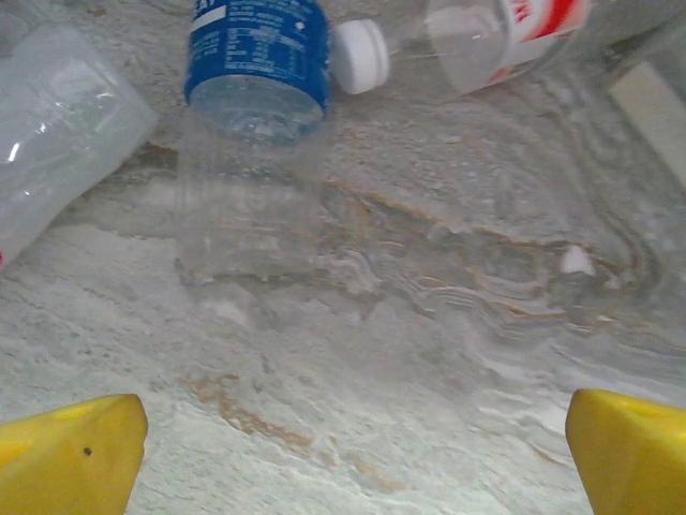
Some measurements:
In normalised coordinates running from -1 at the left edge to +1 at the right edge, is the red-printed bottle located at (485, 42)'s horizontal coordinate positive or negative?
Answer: positive
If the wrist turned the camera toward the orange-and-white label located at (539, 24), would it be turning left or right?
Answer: right
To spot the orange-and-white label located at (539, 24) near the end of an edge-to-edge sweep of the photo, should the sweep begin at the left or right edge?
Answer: left
